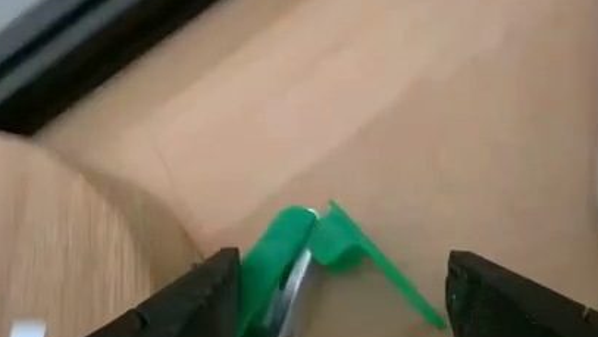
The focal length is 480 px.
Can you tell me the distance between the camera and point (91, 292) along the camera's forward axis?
91 millimetres

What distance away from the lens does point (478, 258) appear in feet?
0.32

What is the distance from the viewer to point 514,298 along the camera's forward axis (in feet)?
0.26

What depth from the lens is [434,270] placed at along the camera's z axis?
4.32 inches

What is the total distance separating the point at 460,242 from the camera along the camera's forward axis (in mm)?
110

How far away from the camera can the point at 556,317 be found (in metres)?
0.07

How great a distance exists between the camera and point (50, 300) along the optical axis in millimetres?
92

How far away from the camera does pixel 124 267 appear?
9.1cm

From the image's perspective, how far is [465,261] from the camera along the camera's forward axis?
0.320 feet
